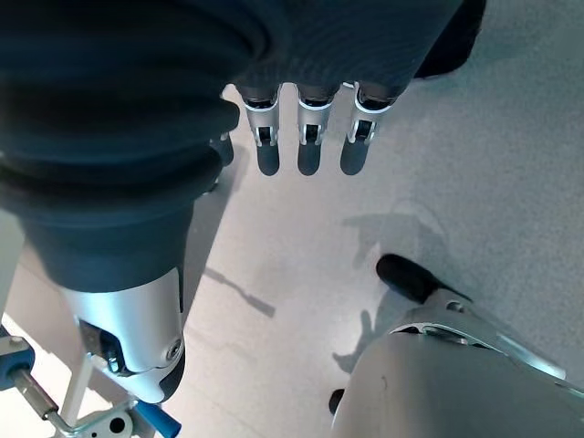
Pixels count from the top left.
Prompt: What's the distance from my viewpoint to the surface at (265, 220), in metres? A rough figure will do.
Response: 0.74 metres.

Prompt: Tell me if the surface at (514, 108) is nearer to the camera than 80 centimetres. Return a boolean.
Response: True

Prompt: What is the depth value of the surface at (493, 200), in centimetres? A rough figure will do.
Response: 55 centimetres.

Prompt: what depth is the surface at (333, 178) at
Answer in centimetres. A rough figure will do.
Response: 66 centimetres.

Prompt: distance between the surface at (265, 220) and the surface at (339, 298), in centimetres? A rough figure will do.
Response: 27 centimetres.

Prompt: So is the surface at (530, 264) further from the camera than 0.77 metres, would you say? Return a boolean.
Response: False

